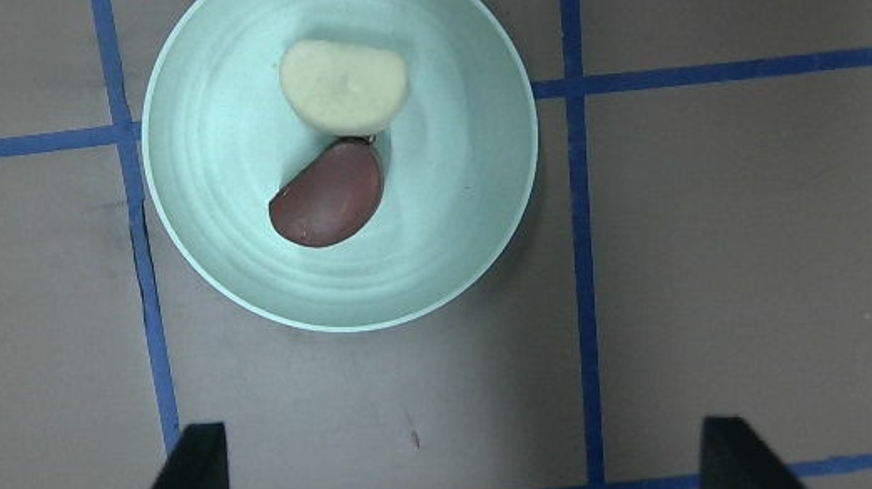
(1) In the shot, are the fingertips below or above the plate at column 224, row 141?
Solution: Below
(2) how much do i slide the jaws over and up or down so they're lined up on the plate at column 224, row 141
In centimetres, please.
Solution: Left: 10.6 centimeters, up: 4.1 centimeters
